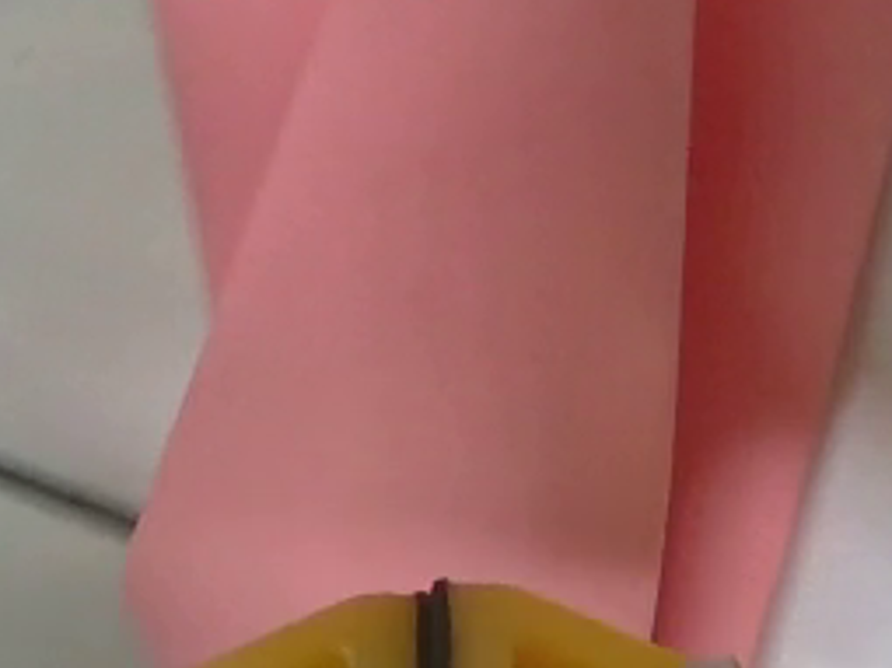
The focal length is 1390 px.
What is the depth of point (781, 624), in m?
0.12
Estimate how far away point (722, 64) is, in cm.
11.2
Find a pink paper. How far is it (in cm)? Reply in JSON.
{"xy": [432, 389], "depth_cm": 10.9}
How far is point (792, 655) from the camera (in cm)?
11.6
